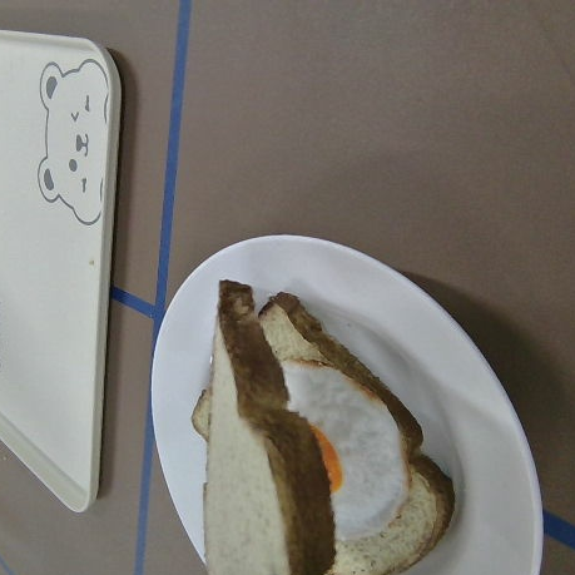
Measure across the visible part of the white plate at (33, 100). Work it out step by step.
True size: about 38.1 cm
Opposite edges: (11, 447), (35, 35)
Size in pixels = sqrt((35 - 11)^2 + (447 - 35)^2) = 413 px
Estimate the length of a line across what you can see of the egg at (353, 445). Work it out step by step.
True size: about 7.8 cm
Opposite edges: (323, 365), (383, 526)
Size in pixels = sqrt((383 - 323)^2 + (526 - 365)^2) = 172 px
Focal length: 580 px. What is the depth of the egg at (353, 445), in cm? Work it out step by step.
Distance from the camera = focal length * true size / size in pixels = 580 * 7.8 / 172 = 26.3 cm
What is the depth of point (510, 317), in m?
0.24
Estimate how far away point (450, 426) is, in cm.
24.5
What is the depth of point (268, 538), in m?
0.13
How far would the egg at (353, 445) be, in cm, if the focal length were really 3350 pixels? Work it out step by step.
Distance from the camera = focal length * true size / size in pixels = 3350 * 7.8 / 172 = 151.9 cm
